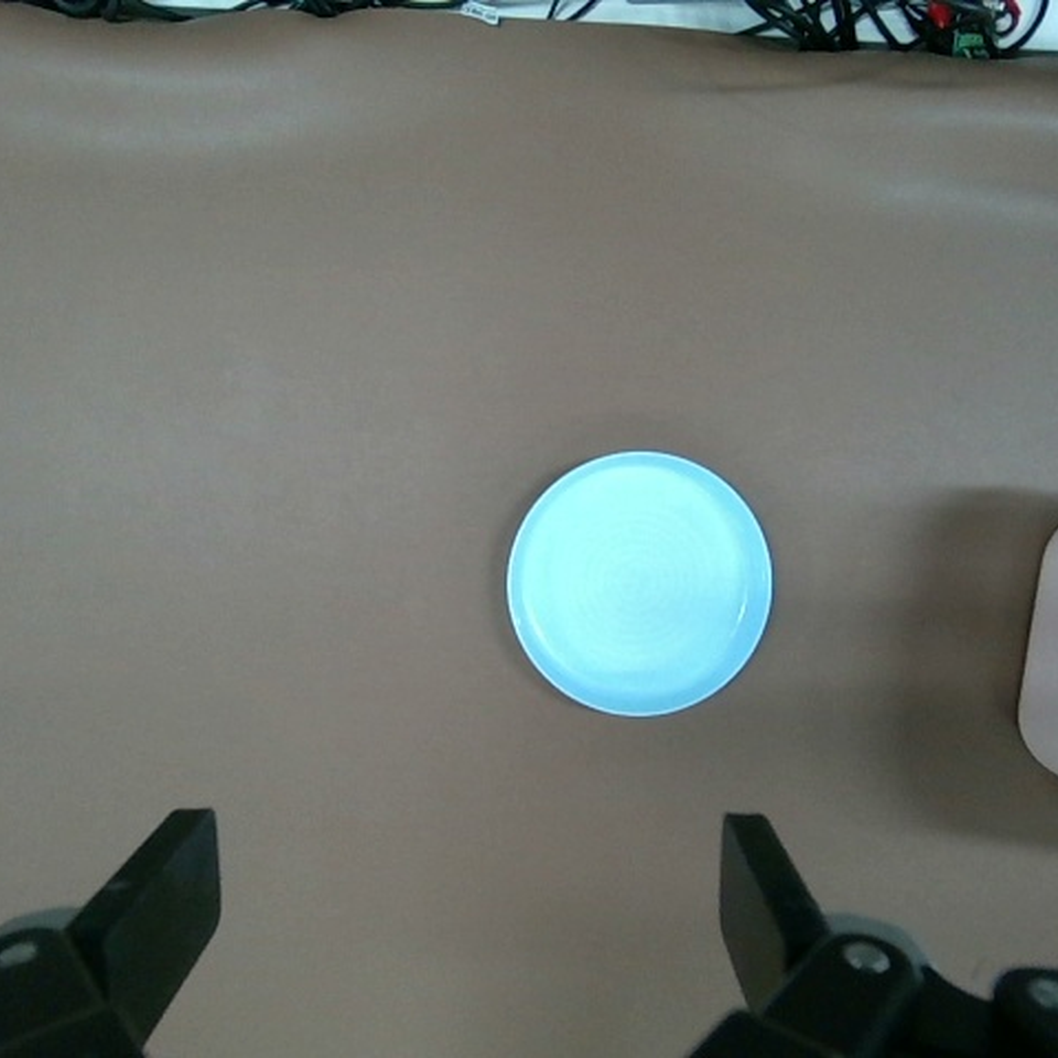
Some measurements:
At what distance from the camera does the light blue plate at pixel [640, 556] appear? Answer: 61.4 cm
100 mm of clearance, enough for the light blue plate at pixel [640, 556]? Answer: no
